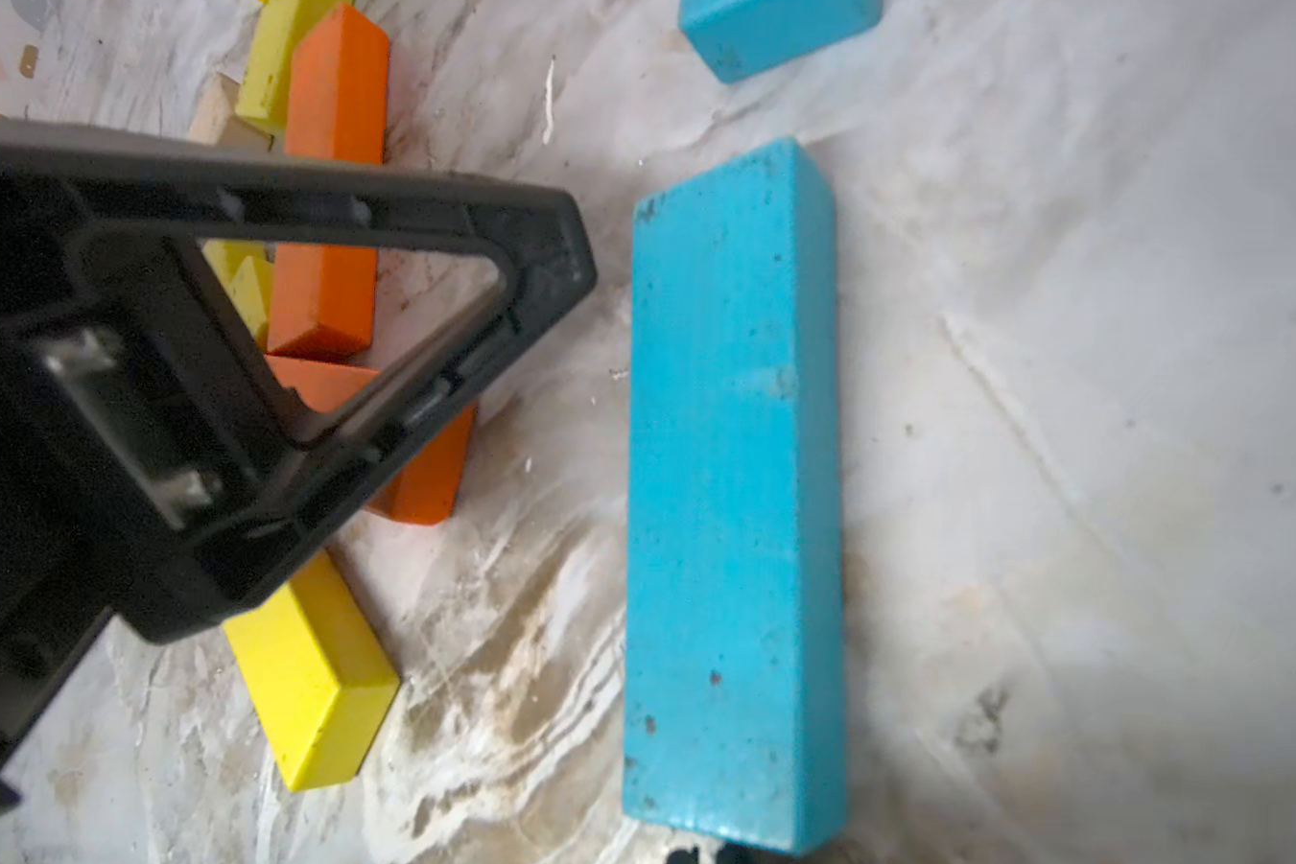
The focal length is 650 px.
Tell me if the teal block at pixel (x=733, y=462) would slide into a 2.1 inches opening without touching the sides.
yes
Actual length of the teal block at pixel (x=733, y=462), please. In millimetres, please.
87 millimetres
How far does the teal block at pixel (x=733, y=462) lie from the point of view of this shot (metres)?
0.088 metres
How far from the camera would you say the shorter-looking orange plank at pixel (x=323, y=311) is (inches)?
6.4 inches
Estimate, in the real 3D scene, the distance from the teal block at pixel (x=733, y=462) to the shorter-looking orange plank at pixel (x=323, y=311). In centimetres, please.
13.3 centimetres
